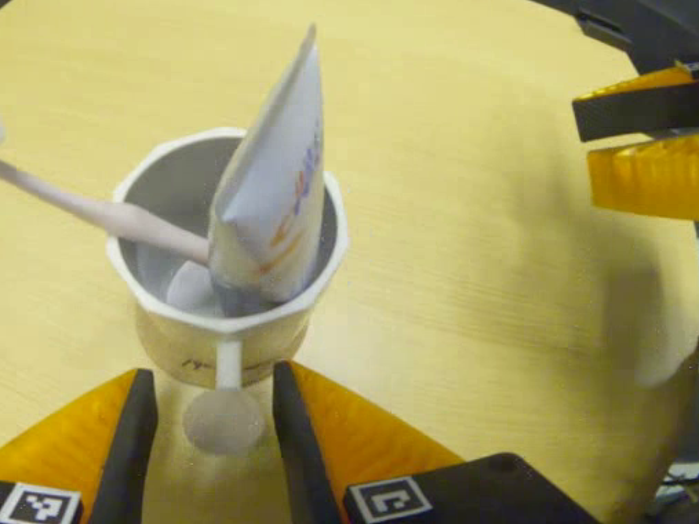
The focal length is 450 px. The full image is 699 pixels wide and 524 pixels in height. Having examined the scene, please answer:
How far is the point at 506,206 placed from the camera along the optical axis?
312mm

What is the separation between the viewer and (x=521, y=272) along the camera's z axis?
0.958 ft

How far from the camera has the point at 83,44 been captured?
276 millimetres

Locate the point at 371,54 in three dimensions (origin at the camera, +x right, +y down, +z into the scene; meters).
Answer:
(0.031, -0.200, 0.349)

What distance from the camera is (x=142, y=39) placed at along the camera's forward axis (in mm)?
291

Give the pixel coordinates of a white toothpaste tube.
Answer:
(277,182)

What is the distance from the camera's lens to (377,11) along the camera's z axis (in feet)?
1.258

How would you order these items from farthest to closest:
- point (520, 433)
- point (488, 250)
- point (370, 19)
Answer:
point (370, 19) → point (488, 250) → point (520, 433)

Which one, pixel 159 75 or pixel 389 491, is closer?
pixel 389 491

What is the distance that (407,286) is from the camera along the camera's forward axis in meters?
0.267

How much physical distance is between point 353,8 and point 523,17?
0.249m

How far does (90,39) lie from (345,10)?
0.249m

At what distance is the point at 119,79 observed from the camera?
0.878 ft

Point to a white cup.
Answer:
(219, 334)

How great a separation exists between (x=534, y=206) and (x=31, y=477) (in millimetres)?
340

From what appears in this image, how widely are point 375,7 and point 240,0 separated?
0.141m

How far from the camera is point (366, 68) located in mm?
339

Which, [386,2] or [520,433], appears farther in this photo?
[386,2]

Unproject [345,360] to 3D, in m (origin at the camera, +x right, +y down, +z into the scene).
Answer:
(0.000, 0.062, 0.241)

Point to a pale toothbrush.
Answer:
(83, 202)
